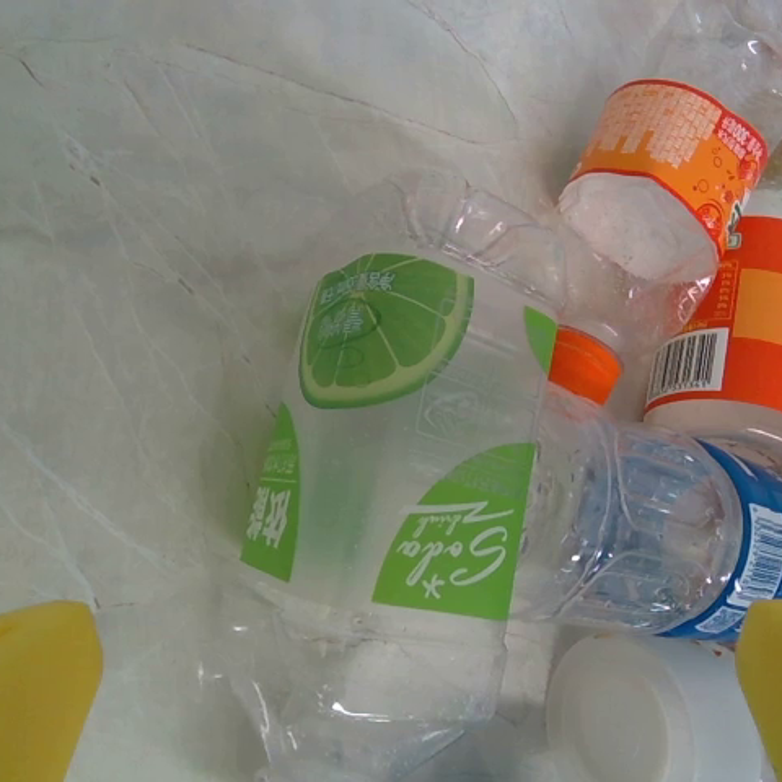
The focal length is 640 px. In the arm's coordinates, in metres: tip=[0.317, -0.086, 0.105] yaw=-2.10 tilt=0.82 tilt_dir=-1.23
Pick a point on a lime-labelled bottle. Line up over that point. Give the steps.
Lime-labelled bottle: pixel (391, 491)
Going straight down, the gripper lands at: (301, 597)
Offset right in the picture ≈ 0.015 m
Offset up in the picture ≈ 0.020 m
Picture right, in the arm's axes = (cos(yaw), sin(yaw)) = (cos(-2.10), sin(-2.10)) = (-0.505, -0.863)
Picture up, in the arm's axes = (-sin(yaw), cos(yaw)) = (0.863, -0.505)
Move = offset right · picture right + offset up · picture up = 0.015 · (-0.505, -0.863) + 0.020 · (0.863, -0.505) = (0.010, -0.023) m
Target = tip + move = (0.317, -0.086) + (0.010, -0.023) = (0.327, -0.109) m
Length of the move = √(0.010² + (-0.023)²) = 0.025 m
Lined up already (within 0.02 m)? 0.025 ≥ 0.02, so no
